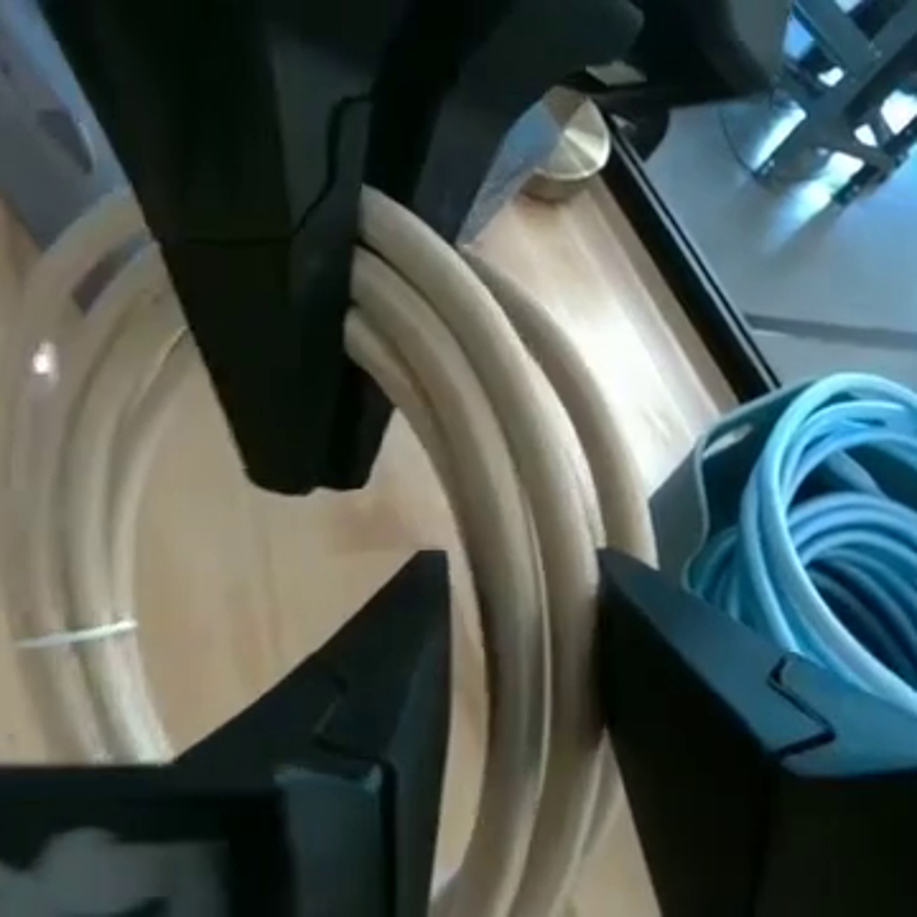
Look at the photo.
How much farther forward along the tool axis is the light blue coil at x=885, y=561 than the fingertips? Still 7.9 inches.
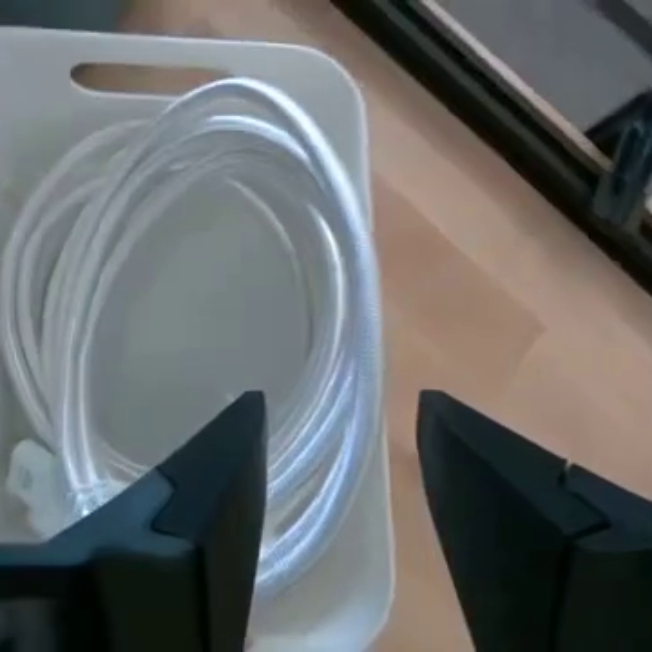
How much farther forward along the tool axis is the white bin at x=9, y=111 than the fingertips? Still 4.6 inches.
